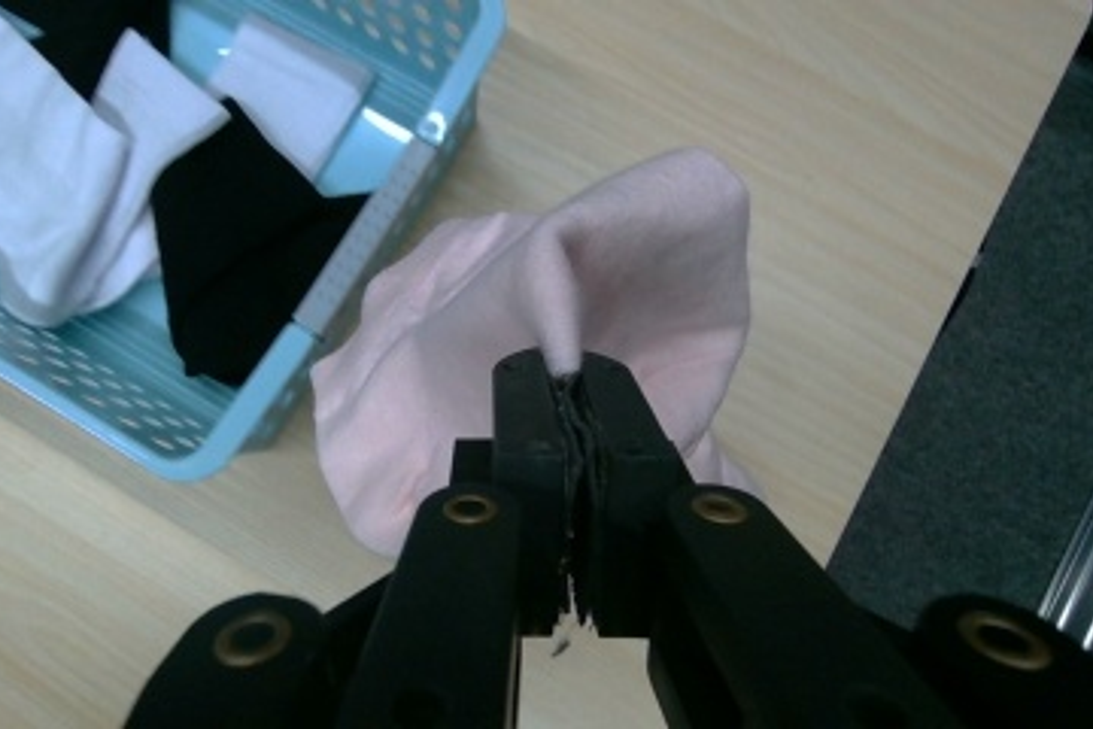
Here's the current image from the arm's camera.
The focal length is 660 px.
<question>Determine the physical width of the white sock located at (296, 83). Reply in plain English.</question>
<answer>The white sock located at (296, 83): about 5.0 cm.</answer>
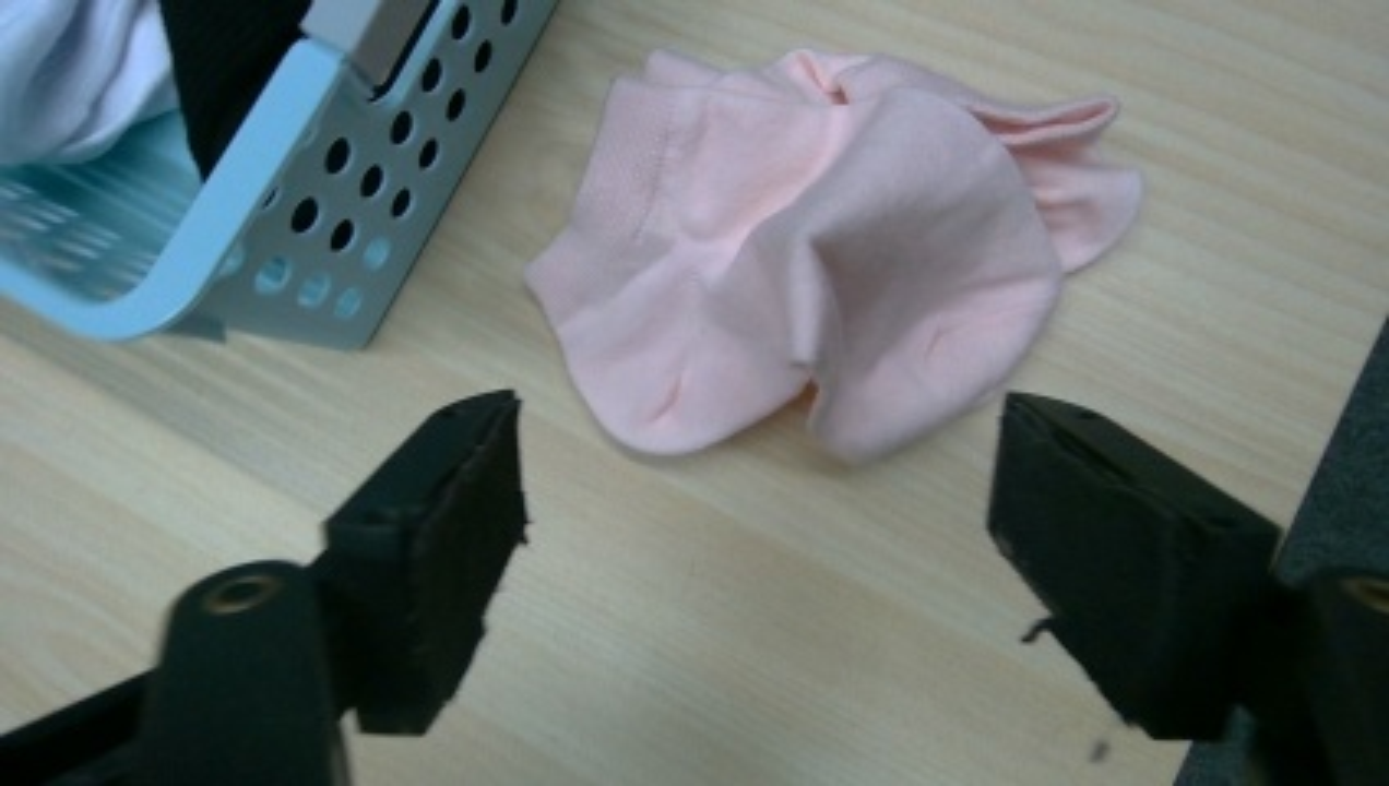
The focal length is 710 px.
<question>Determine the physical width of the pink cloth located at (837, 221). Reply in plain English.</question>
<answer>The pink cloth located at (837, 221): about 14.5 cm.</answer>
